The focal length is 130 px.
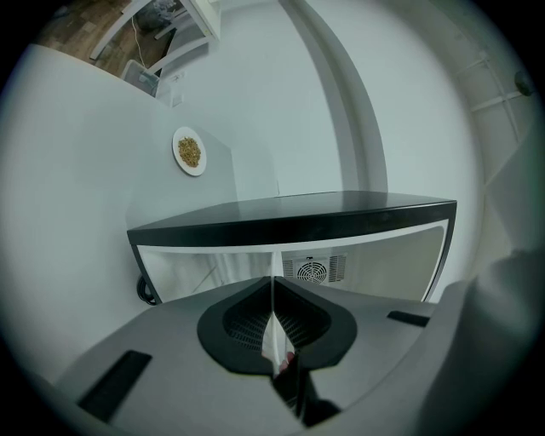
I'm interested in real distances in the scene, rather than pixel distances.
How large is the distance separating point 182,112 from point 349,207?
493 millimetres

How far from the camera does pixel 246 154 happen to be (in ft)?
2.093

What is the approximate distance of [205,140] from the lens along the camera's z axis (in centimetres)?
41.4

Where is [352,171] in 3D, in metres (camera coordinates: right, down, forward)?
(0.426, -0.234, 0.596)

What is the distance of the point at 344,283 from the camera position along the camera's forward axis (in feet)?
1.080

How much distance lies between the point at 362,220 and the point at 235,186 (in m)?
0.652

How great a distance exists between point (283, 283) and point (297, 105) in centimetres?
81.2

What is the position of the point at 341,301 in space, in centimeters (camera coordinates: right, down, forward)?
(4.2, 5.1, 6.3)

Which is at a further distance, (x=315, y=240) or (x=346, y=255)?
(x=346, y=255)

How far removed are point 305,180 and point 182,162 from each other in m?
0.536

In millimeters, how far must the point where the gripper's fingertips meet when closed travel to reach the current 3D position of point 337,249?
264

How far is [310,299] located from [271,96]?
0.870m

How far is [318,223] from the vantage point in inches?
3.83

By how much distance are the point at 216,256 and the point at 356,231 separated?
0.323 m

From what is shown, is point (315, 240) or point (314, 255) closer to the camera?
point (315, 240)

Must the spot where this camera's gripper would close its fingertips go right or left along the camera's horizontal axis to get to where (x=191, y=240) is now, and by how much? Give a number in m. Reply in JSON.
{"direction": "left", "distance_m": 0.086}

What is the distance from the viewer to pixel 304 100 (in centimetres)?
55.2

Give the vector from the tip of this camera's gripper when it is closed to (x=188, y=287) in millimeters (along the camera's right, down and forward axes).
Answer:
(-169, 86, 97)

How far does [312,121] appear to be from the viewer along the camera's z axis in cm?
57.1

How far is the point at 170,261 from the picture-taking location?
178mm

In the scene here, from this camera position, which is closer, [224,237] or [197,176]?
[224,237]

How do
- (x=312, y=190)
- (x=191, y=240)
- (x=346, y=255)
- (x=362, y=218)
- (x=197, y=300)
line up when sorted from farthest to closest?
(x=312, y=190)
(x=346, y=255)
(x=191, y=240)
(x=362, y=218)
(x=197, y=300)

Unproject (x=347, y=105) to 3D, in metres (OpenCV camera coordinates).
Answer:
(0.429, -0.621, 0.524)

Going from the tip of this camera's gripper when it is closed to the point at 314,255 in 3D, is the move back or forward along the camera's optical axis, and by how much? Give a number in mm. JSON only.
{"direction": "forward", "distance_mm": 210}

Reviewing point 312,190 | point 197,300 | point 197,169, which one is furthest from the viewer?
point 312,190

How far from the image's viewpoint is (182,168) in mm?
296

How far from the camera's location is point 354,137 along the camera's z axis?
559 millimetres
